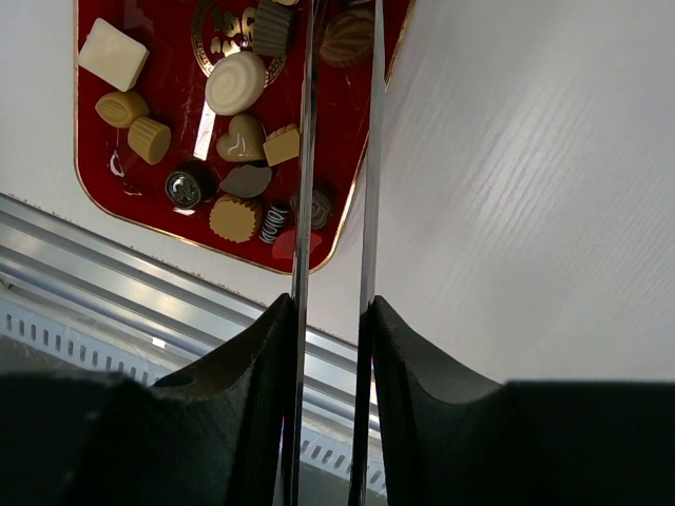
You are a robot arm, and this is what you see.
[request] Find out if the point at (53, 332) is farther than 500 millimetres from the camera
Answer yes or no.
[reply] no
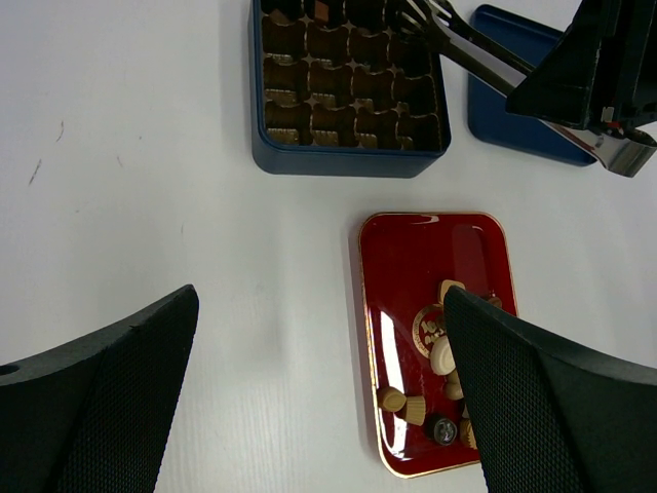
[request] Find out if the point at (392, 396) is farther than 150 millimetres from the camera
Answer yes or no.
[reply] yes
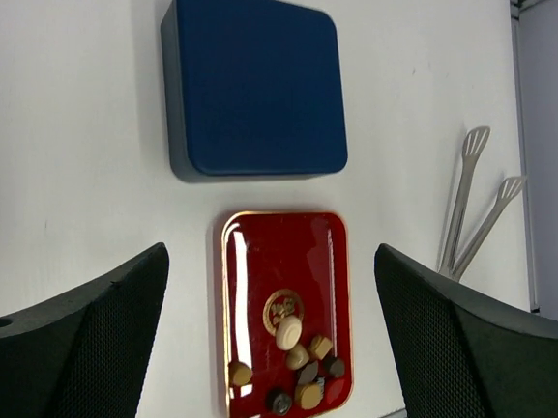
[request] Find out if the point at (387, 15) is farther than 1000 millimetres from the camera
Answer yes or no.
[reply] no
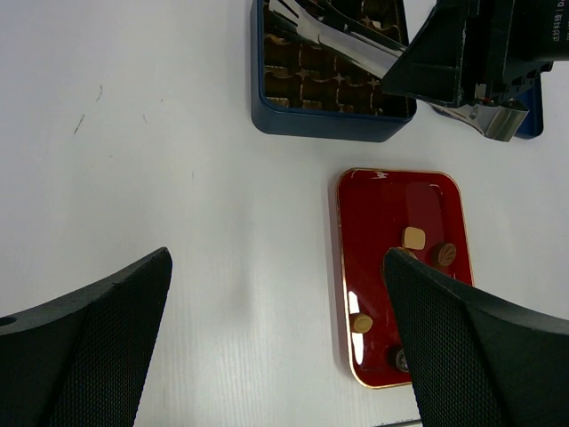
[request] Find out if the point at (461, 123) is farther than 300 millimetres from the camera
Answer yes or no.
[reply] yes
